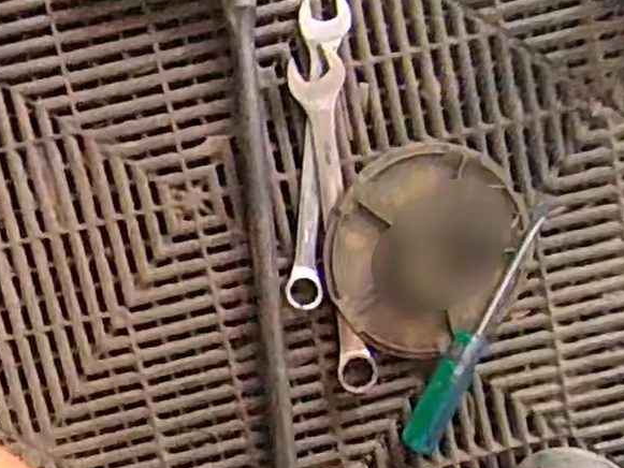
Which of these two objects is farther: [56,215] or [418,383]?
[418,383]

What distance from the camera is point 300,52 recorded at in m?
0.52

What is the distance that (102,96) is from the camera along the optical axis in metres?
0.50

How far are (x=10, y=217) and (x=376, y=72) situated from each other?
26.1 centimetres

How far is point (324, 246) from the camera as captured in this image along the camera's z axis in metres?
0.52

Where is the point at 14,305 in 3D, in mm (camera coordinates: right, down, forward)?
(-200, 48, 495)

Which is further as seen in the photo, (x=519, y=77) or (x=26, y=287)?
(x=519, y=77)

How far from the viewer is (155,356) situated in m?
0.52

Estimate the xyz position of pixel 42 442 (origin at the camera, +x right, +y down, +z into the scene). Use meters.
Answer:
(-0.186, 0.144, 0.503)

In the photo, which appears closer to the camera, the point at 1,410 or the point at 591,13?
the point at 1,410

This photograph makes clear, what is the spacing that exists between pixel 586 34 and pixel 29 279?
1.333ft

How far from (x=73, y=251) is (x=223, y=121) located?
13.2 cm

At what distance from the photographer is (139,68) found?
0.50m

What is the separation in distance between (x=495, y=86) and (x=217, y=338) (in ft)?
0.83

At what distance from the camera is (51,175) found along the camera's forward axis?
493mm

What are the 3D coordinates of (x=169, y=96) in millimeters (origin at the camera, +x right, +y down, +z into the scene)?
(-95, -90, 505)

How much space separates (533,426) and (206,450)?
236 mm

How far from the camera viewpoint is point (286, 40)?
0.52 metres

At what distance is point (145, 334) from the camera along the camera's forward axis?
0.51 m

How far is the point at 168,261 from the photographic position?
0.51 m

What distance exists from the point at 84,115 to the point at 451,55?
24.6 centimetres
